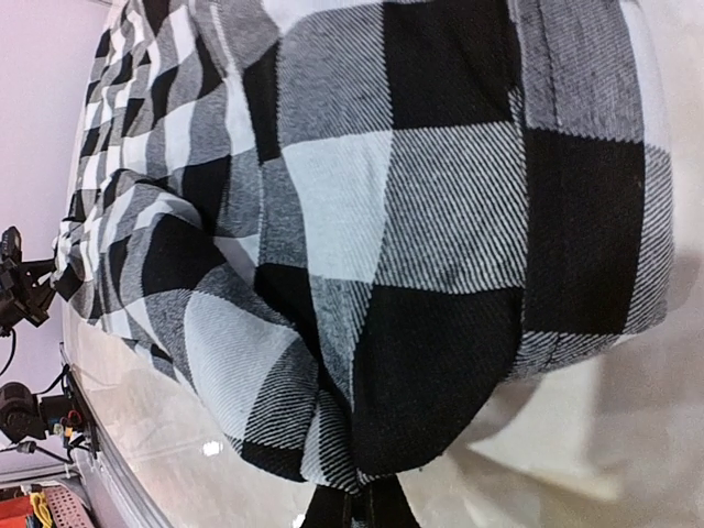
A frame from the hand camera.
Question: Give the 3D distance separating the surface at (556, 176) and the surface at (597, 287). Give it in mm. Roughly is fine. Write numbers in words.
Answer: Twenty-five millimetres

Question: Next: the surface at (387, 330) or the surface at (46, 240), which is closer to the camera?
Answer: The surface at (387, 330)

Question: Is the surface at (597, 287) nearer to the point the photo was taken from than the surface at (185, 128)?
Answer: Yes

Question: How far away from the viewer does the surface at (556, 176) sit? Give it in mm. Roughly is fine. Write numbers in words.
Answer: Seventy millimetres

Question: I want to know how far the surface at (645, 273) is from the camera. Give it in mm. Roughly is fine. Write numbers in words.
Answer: Sixty-three millimetres

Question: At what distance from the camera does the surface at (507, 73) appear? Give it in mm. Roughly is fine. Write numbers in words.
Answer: Seventy-three millimetres

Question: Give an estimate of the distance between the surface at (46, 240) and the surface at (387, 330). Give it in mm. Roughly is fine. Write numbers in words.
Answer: Seven hundred fifty-nine millimetres

